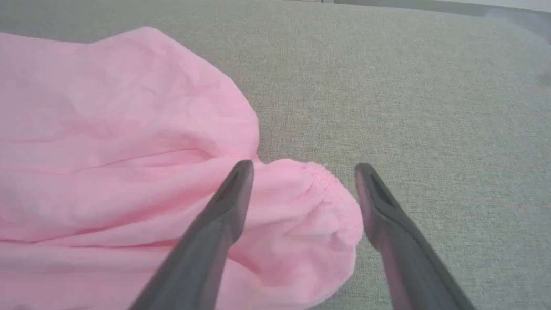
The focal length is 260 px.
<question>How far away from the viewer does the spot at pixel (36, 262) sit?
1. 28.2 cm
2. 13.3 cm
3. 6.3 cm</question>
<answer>2</answer>
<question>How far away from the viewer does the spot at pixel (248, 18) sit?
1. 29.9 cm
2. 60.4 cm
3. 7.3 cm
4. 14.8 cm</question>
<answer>1</answer>
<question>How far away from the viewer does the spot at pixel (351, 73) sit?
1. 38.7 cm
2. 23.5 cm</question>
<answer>2</answer>
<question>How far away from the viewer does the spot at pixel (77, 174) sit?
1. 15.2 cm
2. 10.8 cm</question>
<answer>1</answer>
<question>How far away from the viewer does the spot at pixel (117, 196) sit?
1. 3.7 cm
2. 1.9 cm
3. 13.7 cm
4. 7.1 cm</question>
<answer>3</answer>
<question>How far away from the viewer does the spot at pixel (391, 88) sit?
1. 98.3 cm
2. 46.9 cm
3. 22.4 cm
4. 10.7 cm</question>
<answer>3</answer>
